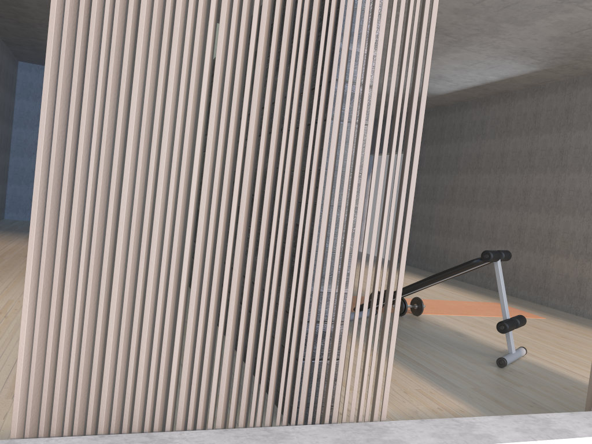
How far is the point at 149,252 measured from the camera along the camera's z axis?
1.42m

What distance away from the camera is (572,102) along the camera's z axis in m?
6.14

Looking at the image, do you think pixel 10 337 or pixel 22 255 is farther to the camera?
pixel 22 255

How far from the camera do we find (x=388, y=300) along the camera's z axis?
1661 mm

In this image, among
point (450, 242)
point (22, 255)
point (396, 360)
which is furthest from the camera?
point (450, 242)

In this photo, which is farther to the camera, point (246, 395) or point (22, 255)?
point (22, 255)

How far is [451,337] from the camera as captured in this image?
4036 millimetres

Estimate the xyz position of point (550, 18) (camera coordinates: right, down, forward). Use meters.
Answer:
(2.22, -1.78, 4.47)

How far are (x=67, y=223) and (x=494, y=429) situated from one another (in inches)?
57.8

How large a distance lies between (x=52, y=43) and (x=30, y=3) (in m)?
5.43

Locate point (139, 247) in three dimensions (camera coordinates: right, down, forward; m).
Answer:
(-0.43, 0.07, 1.41)

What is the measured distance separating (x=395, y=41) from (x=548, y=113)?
235 centimetres

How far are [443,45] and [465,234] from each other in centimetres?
318

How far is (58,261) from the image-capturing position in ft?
4.30

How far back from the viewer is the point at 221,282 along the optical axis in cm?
150

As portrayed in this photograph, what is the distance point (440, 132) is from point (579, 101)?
2.67m

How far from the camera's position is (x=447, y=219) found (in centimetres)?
815

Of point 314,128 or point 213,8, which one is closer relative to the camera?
point 213,8

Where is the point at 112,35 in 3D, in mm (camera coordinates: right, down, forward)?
(-471, -478, 1316)

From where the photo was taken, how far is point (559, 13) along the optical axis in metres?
4.35

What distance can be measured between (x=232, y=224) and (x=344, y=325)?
488 mm

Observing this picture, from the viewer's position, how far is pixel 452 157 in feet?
26.8

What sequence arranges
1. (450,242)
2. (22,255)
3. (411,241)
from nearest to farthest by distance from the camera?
(22,255) < (450,242) < (411,241)
